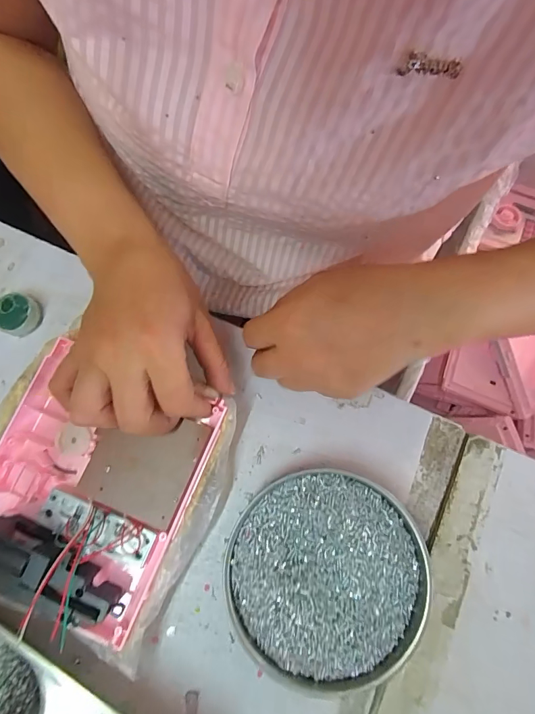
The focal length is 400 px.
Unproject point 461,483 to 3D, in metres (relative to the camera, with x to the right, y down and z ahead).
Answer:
(0.144, 0.094, 0.299)

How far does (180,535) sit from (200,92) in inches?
10.38

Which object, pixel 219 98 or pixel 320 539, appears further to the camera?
pixel 320 539

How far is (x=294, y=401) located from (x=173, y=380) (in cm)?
11.6

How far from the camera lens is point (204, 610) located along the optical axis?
286 mm

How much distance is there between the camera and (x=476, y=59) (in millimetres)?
173

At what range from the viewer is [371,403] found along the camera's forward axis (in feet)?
1.04

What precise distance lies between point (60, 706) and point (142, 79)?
0.36 meters

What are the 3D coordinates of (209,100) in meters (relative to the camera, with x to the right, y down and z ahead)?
(-0.031, -0.135, 0.207)

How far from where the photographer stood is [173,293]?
246mm

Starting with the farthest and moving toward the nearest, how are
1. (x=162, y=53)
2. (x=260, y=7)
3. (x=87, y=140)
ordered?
(x=87, y=140)
(x=162, y=53)
(x=260, y=7)

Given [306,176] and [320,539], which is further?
[320,539]

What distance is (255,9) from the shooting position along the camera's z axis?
6.85 inches

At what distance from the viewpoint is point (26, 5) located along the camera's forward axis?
281 mm

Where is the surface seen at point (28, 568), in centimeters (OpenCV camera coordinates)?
(-13.8, 12.2, 22.8)

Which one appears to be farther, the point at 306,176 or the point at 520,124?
the point at 306,176

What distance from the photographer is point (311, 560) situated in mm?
284

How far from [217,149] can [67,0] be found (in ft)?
0.29

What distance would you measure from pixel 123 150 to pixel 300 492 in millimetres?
270

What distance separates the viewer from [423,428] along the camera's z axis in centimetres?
31.5

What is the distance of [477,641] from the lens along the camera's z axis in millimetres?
279

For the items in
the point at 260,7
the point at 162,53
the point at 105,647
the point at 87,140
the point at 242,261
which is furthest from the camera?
the point at 242,261

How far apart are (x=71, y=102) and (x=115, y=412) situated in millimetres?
244
